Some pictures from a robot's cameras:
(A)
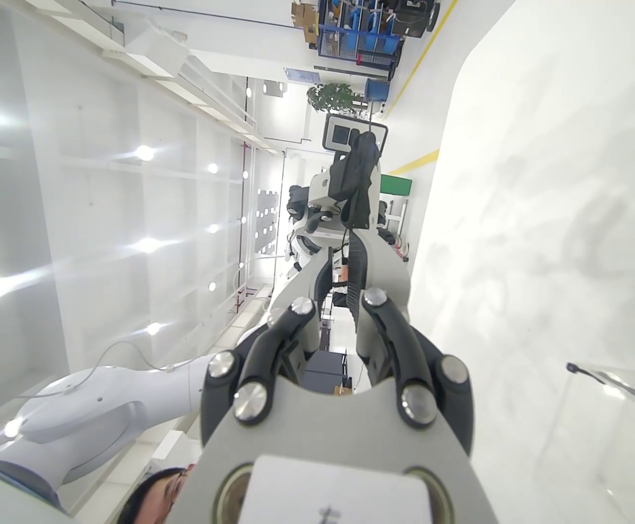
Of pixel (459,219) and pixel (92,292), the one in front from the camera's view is pixel (459,219).
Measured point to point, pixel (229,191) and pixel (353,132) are 667.9 centimetres apart.
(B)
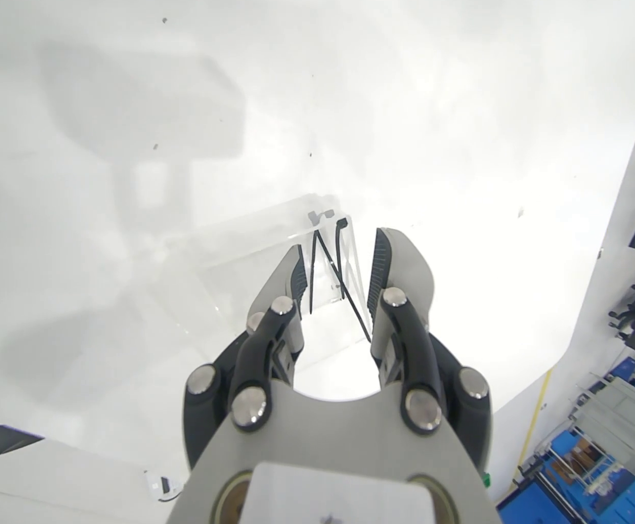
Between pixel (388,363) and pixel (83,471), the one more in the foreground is pixel (388,363).
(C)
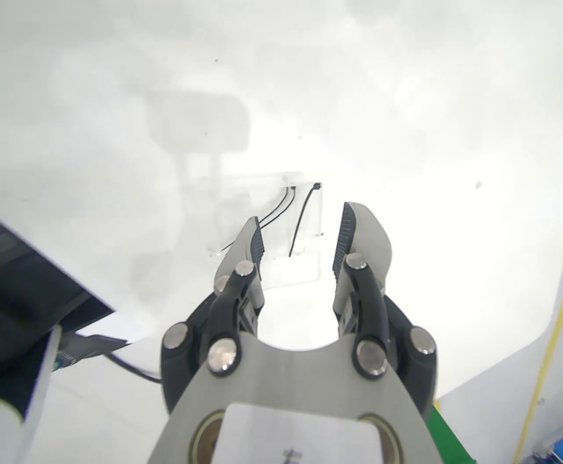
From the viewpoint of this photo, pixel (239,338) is 6.1 centimetres away.
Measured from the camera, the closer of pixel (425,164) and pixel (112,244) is pixel (112,244).
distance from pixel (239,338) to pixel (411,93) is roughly 22.8 centimetres
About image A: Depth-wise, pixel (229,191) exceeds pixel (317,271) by 595.4 centimetres.
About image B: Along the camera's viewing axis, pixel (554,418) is 337.0 centimetres out.
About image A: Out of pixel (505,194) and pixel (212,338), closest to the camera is pixel (505,194).
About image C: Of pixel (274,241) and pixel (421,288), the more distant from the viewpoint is pixel (421,288).
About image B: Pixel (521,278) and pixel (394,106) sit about 28.2 centimetres from each other.
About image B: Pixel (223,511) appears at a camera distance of 4.8 centimetres.
